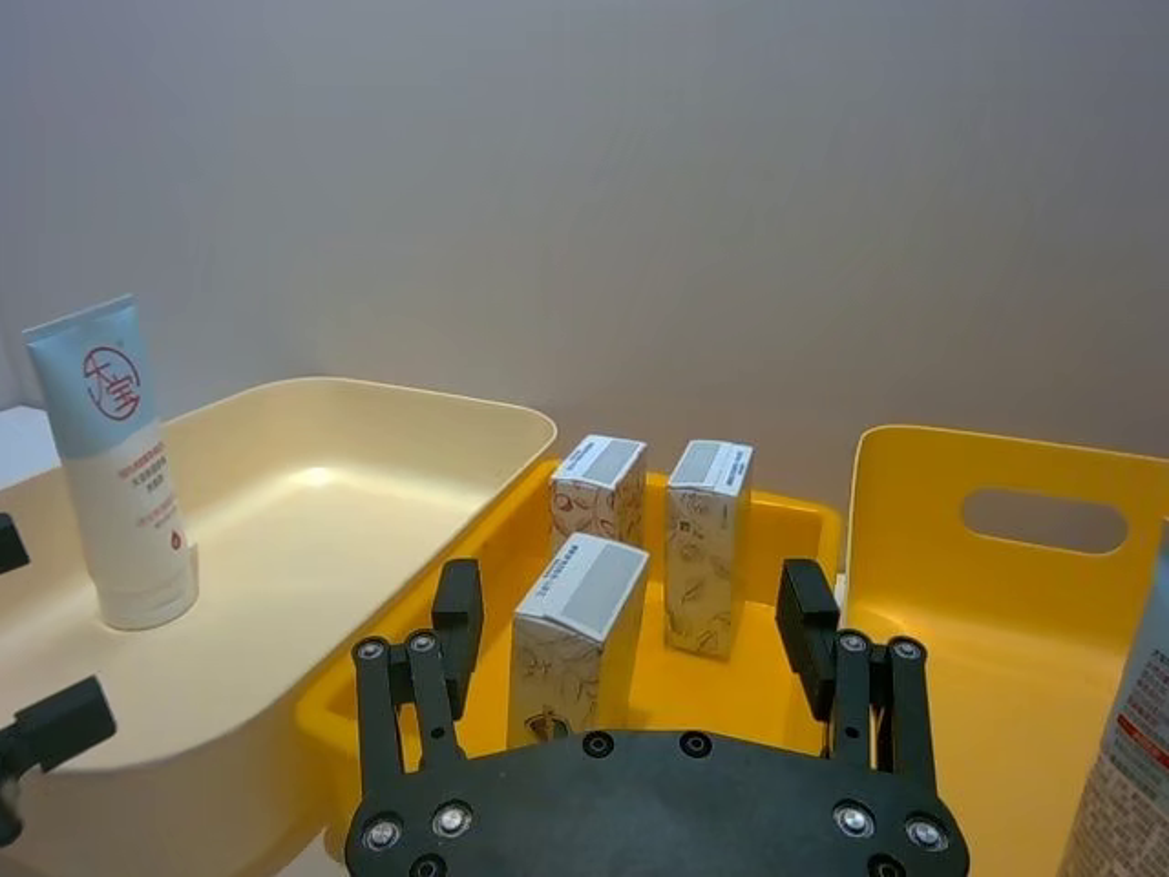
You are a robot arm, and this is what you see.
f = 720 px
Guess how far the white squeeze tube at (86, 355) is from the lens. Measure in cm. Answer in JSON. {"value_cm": 34.6}
